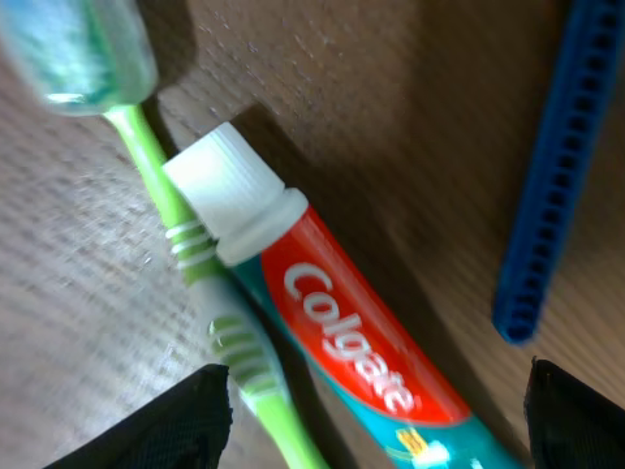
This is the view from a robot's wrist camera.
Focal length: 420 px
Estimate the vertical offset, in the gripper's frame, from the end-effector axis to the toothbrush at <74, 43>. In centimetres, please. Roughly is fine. 7 cm up.
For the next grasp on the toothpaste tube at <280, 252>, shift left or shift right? Left.
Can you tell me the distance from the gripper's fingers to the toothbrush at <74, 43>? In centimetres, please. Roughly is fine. ~9 cm.
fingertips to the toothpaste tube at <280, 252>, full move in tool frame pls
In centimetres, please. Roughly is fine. 2 cm to the left, 3 cm up, 1 cm forward.
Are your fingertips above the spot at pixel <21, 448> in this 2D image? Yes.
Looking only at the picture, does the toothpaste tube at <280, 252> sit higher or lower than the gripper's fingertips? Higher.
